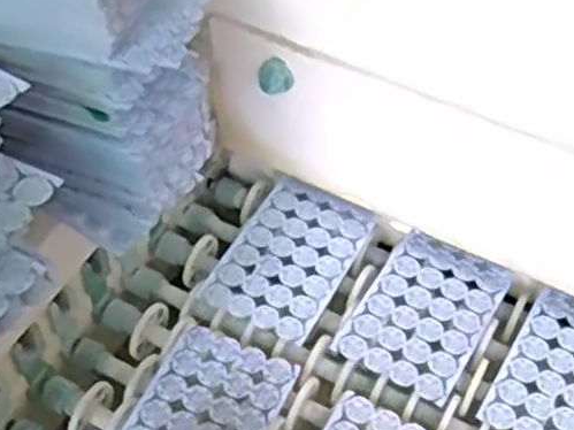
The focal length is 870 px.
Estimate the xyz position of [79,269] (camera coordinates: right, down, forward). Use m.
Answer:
(-0.135, 0.036, 0.562)

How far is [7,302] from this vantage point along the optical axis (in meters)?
0.415

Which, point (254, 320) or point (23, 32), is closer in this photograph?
point (23, 32)

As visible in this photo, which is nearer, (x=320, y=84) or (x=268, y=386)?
(x=268, y=386)

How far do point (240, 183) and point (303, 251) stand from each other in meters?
0.093

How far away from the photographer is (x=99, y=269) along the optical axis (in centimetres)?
58.1

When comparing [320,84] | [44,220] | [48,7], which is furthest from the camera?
[320,84]

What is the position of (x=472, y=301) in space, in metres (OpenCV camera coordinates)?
(0.130, 0.061, 0.606)

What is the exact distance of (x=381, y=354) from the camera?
57.3cm

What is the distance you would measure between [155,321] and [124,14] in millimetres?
231

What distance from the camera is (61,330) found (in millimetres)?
571

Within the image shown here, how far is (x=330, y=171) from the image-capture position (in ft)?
2.294

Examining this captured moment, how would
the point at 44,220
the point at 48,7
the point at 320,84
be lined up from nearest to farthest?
the point at 48,7, the point at 44,220, the point at 320,84

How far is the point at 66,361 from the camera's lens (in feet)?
1.925

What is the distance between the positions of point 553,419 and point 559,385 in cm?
2.6

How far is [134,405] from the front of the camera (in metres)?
0.548

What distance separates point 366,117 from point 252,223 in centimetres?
12.5

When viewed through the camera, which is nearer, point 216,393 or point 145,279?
point 216,393

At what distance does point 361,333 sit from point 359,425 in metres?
0.069

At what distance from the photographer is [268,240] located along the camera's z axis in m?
0.637

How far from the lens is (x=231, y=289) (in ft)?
1.980

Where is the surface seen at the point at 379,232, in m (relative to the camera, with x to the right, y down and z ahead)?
(0.071, 0.014, 0.670)

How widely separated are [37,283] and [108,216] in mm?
102
